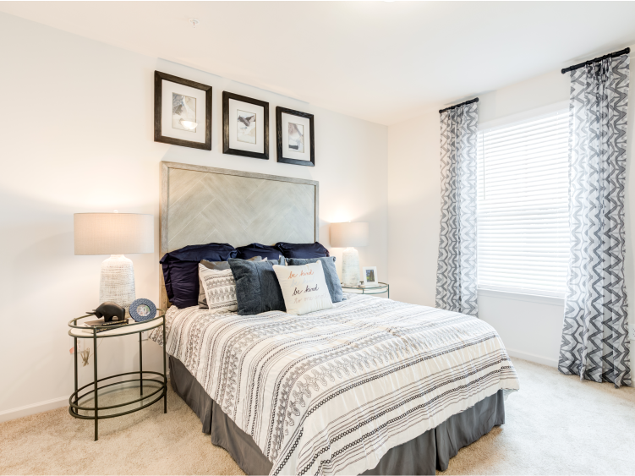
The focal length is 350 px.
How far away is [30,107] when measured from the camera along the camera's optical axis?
2414mm

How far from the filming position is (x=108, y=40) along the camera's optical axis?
2652 mm

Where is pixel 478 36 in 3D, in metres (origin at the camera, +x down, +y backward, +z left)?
(-1.51, -2.57, -1.21)

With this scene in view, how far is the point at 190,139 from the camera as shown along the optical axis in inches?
121

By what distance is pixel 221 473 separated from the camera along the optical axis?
5.81ft

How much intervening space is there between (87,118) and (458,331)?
3.00 m

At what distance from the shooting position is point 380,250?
4651 mm

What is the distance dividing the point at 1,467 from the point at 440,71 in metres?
4.12

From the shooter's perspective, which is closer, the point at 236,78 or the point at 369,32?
the point at 369,32

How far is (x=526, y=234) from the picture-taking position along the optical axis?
11.1 feet

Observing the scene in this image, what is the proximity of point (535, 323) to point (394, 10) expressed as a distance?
9.88 feet

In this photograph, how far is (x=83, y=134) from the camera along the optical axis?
2598mm

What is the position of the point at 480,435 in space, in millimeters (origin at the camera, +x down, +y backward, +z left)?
(1186, -2050, -978)

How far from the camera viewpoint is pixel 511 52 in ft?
9.23

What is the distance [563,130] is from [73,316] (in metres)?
4.38

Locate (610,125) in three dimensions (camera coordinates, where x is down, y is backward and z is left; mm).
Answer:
(-925, -2795, -2417)

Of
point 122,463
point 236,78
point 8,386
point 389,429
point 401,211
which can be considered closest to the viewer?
point 389,429

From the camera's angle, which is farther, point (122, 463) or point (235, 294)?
point (235, 294)

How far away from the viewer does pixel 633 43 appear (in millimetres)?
2701

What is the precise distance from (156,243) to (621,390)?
390cm

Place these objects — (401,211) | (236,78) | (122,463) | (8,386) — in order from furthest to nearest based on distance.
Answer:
(401,211) → (236,78) → (8,386) → (122,463)

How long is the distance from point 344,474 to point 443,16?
8.92 ft
